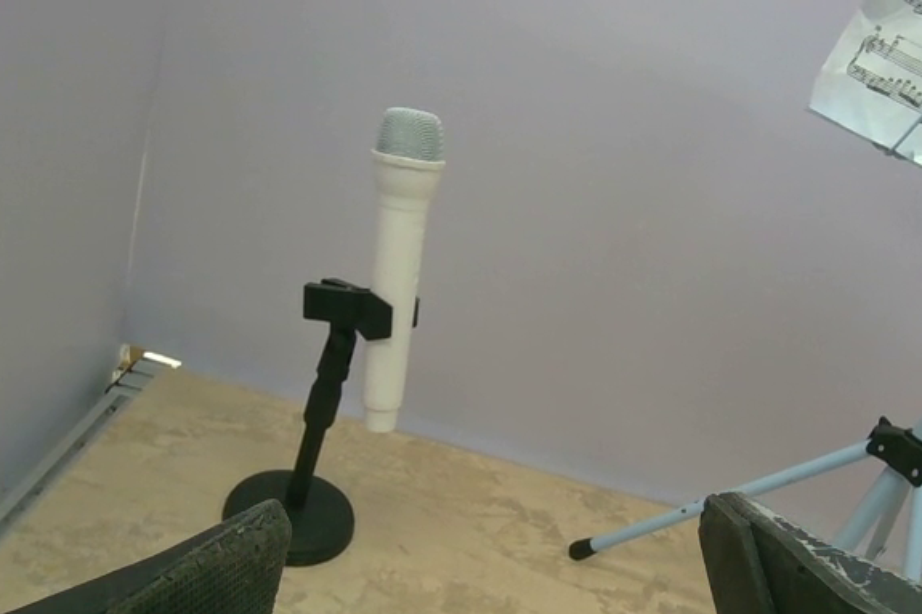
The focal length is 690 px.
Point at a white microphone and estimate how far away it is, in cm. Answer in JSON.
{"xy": [409, 148], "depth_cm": 44.4}
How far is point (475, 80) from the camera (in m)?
0.650
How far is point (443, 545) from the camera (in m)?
0.647
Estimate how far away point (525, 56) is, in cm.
64.4
